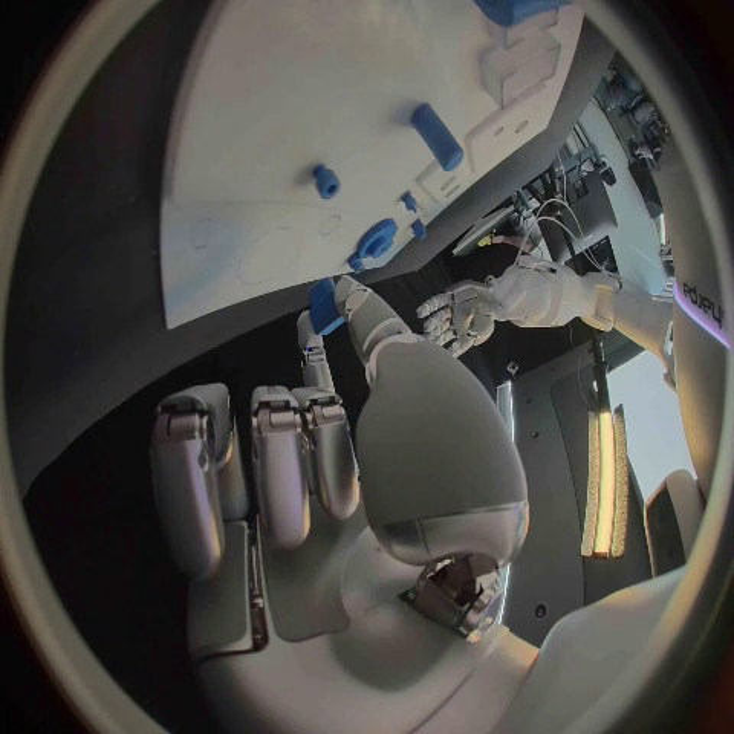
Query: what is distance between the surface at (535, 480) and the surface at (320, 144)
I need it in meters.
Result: 1.855 m
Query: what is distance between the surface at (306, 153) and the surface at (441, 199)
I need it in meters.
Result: 0.248 m
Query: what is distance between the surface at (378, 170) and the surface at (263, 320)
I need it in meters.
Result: 0.240 m
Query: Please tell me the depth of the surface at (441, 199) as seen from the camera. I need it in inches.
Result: 9.9 in
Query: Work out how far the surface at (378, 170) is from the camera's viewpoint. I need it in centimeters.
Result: 13.6 cm
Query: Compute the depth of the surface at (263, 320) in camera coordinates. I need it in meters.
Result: 0.296 m
